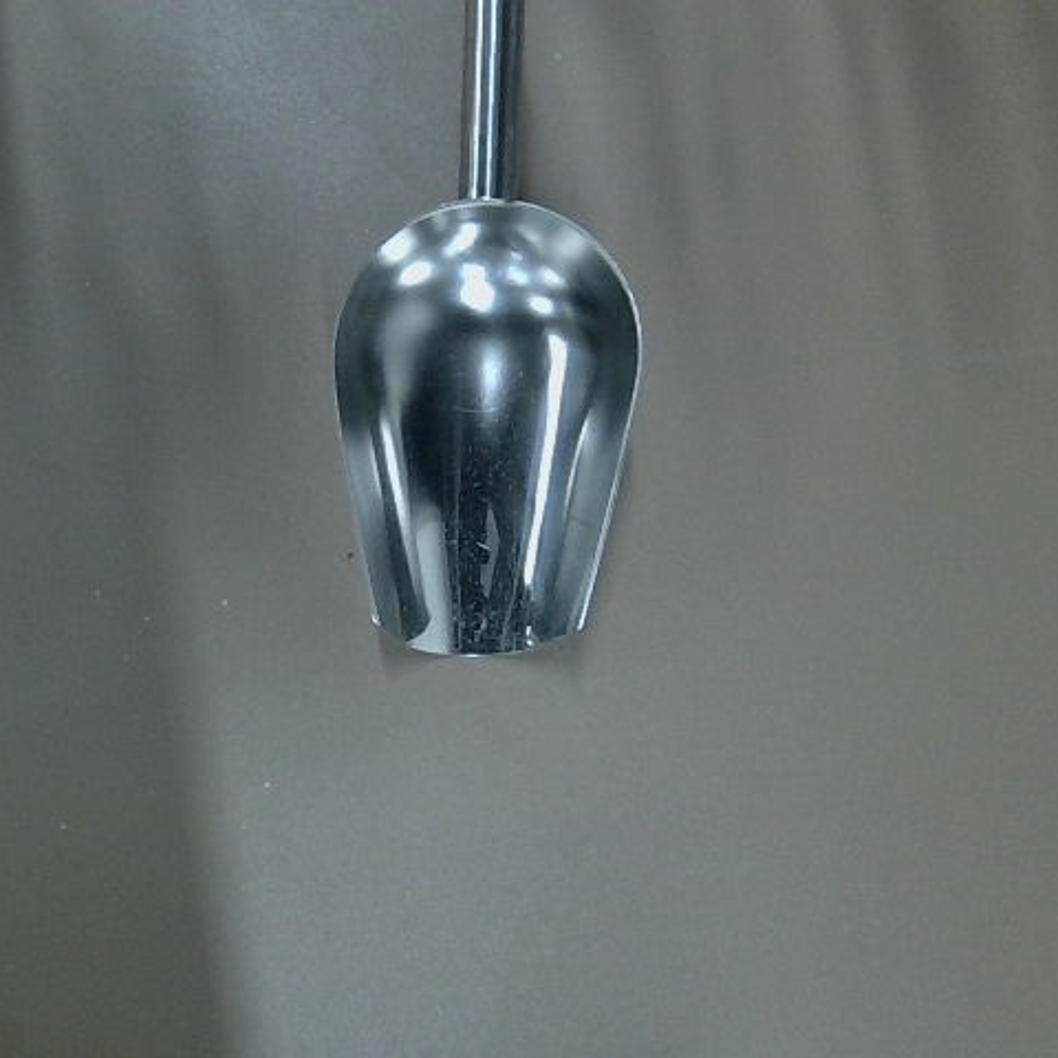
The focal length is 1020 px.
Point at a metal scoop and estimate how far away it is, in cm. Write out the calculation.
Pixel: (488, 320)
Edges: (338, 327), (638, 327)
Apparent span = 638 - 338 = 300 px
Real span ≈ 9.3 cm
Depth = focal length × real span / apparent span = 1020 × 9.3 / 300 = 31.6 cm
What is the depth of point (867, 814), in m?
0.36
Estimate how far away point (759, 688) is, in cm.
35.5
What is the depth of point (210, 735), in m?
0.35
